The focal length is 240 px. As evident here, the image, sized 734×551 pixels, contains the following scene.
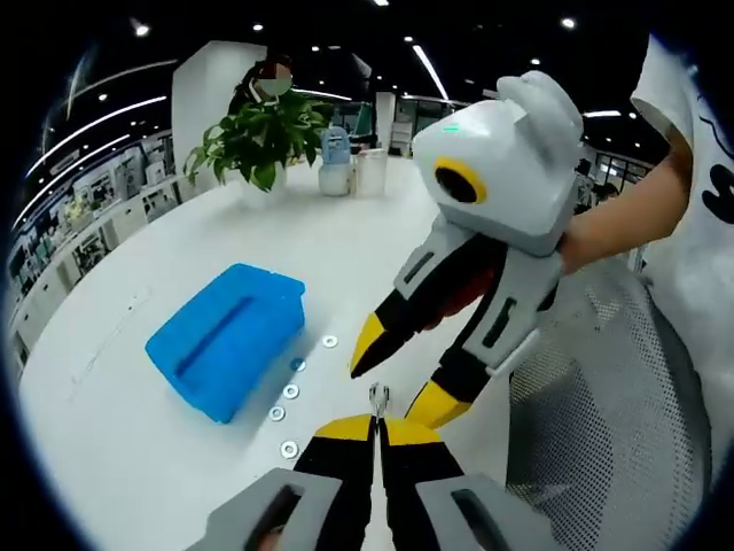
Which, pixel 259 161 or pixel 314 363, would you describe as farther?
pixel 259 161

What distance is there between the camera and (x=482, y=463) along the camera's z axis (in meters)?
0.159

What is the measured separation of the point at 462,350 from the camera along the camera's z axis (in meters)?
0.115

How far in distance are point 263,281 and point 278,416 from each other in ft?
0.532

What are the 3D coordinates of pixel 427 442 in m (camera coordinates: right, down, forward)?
(0.019, 0.057, 0.080)

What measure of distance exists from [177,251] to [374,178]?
1.787 ft

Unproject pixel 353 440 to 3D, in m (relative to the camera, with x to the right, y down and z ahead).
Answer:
(-0.010, 0.056, 0.082)

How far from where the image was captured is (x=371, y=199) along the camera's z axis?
650mm

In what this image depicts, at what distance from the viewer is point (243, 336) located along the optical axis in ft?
0.828

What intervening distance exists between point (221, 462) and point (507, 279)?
0.259 m

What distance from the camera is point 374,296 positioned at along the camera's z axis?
323 millimetres

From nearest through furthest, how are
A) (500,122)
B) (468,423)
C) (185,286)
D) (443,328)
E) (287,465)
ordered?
(500,122), (287,465), (468,423), (443,328), (185,286)

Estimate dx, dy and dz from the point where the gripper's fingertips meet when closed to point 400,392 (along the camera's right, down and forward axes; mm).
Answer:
(17, 34, 102)

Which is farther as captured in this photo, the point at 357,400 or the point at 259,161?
the point at 259,161

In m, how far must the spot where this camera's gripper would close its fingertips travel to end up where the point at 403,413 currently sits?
0.100

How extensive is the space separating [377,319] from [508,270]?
0.279ft

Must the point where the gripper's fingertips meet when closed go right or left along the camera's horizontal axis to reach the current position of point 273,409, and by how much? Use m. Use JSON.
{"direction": "left", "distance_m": 0.102}

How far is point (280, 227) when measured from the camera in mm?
487

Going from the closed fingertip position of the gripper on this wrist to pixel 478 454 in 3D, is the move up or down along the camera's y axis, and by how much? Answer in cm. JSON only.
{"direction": "down", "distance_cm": 8.2}

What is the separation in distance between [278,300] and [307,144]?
1.566 ft

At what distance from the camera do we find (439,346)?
0.263 meters

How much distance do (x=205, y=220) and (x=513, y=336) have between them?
750mm

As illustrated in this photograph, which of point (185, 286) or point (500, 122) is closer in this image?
point (500, 122)

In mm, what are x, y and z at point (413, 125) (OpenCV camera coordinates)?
(796, -3896, 4557)

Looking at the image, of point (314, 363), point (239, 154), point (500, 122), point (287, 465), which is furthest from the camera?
point (239, 154)

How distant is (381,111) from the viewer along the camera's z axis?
14.271 ft

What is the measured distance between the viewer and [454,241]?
13.5cm
